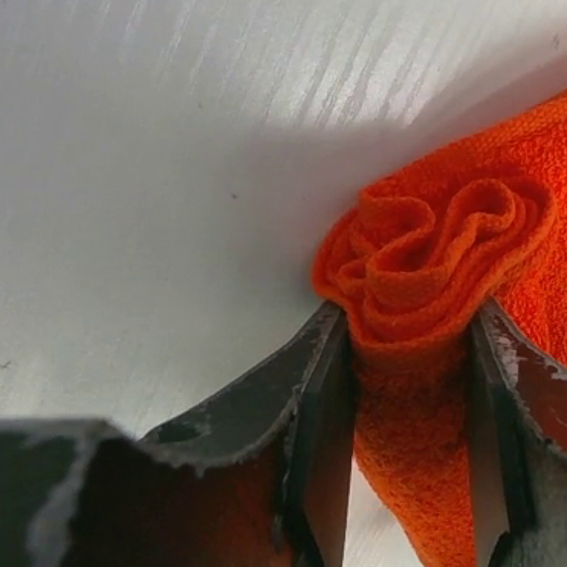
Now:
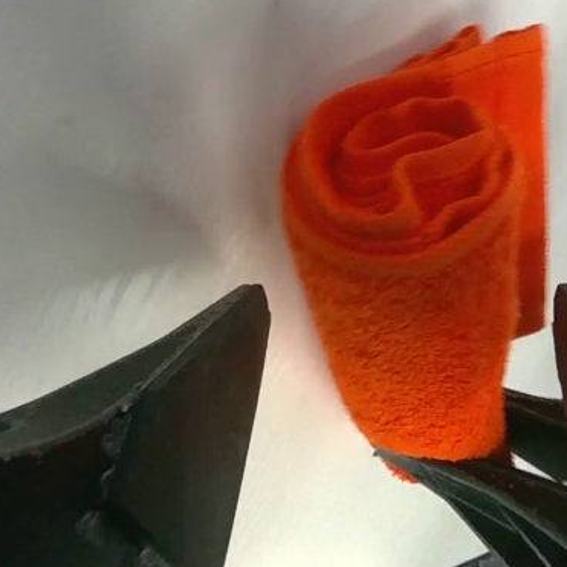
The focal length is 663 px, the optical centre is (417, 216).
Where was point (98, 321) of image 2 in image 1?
hidden
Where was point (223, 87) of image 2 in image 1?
[189, 289]
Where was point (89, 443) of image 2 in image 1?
on the gripper
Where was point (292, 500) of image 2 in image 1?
out of view
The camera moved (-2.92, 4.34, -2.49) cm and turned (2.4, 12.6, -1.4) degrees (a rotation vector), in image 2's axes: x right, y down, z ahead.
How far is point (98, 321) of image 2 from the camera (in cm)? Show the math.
In image 1: hidden, so can't triangulate
Estimated depth ~ 13.8 cm
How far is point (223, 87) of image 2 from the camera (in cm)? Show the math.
In image 1: (189, 289)
Lens distortion: small
Without the rotation = (189, 289) rotated by (-2.4, -12.6, 1.4) degrees = (5, 319)
Parallax in y = 319 - 87 = 232 px
Pixels from centre = 319 - 216 = 103 px
Depth = (focal length * move down - pixels from centre * move ahead) / parallax = (663 * 4.34 - 103 * (-2.49)) / 232 = (2877.42 - (-256.47)) / 232 = 3133.89 / 232 = 13.5 cm
